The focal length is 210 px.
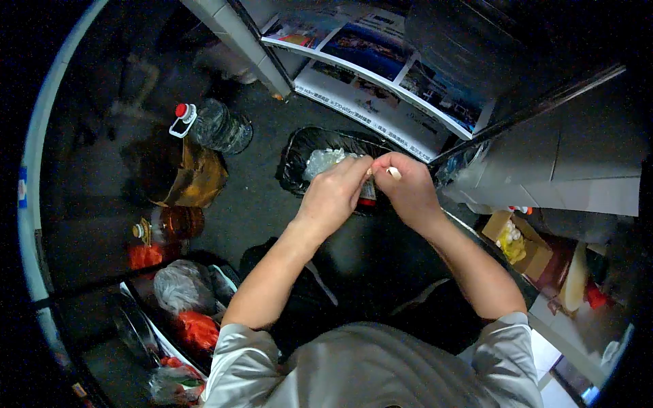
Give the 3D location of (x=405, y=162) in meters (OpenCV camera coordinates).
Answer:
(0.090, -0.060, 0.258)

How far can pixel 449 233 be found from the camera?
0.255 m

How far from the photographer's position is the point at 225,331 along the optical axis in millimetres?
244

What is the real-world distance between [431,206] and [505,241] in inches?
22.32

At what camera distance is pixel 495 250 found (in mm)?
566

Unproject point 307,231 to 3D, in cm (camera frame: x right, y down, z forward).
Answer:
(-4.2, 3.2, 29.6)

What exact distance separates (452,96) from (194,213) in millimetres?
956

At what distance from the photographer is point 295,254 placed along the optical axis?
0.295 meters

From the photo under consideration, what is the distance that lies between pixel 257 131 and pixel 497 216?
3.103 feet

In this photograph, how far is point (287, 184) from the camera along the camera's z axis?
1.498 ft

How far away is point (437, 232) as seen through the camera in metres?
0.258

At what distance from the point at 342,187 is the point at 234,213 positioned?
698mm

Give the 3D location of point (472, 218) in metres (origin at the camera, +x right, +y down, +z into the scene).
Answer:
(0.493, 0.035, 0.649)

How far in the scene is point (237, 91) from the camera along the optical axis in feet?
2.258

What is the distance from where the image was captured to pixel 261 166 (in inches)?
30.96

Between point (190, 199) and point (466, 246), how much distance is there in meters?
0.845

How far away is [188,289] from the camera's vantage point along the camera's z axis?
50.7 centimetres
